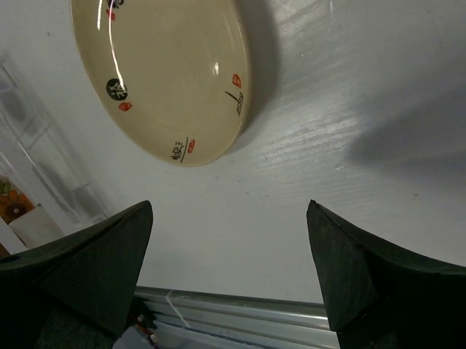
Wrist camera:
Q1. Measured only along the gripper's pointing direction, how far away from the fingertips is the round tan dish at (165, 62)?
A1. 4.0 in ahead.

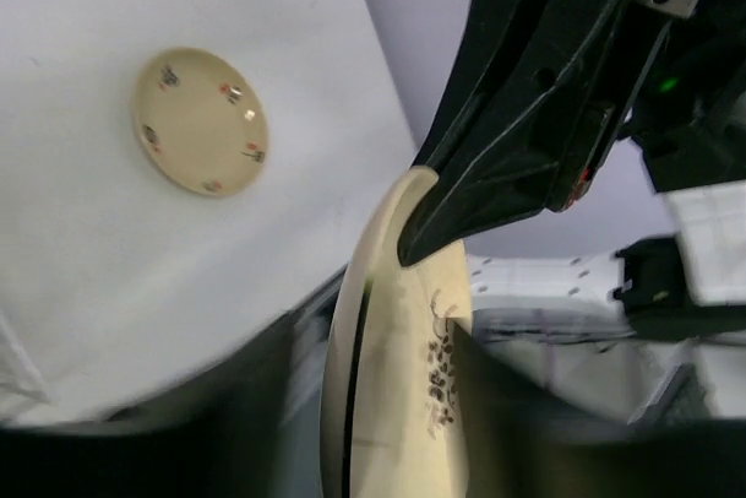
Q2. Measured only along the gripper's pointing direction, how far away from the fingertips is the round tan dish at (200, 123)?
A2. 13.9 in ahead.

